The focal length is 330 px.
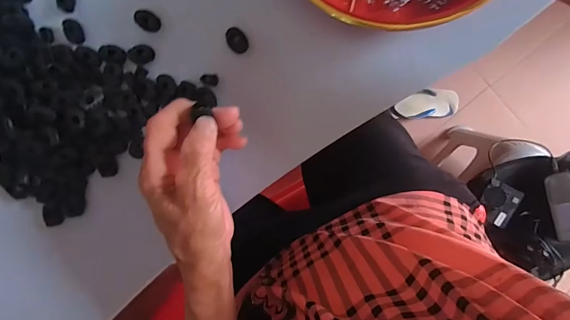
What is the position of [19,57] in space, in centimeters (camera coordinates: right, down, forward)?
(-23.6, -9.1, 29.8)

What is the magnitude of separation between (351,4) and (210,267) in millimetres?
242

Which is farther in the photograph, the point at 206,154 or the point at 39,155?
the point at 39,155

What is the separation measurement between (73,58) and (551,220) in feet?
2.603

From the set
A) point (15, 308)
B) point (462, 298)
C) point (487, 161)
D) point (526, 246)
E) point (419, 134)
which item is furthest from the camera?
point (419, 134)

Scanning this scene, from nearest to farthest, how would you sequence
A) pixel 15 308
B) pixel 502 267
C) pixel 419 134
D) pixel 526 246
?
pixel 502 267 → pixel 15 308 → pixel 526 246 → pixel 419 134

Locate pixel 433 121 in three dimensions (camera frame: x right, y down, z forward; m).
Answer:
(0.429, -0.111, 0.966)

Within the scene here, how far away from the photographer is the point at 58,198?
0.311m

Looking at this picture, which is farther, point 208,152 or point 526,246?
point 526,246

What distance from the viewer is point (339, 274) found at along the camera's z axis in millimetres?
324

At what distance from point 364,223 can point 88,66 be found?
322 mm

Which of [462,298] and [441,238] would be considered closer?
[462,298]

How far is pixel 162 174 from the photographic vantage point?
0.798ft

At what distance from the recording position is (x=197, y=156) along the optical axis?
9.29 inches

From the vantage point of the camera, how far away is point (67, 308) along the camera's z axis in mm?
497

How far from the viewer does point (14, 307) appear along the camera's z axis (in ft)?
1.362

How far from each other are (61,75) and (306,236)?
0.988ft

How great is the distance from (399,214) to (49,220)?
357 mm

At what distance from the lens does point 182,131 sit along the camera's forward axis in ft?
0.835

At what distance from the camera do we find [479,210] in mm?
428

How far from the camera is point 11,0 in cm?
30.4

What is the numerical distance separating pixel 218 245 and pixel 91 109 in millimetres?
170

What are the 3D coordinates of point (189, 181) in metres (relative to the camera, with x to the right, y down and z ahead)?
(-0.066, 0.015, 0.232)
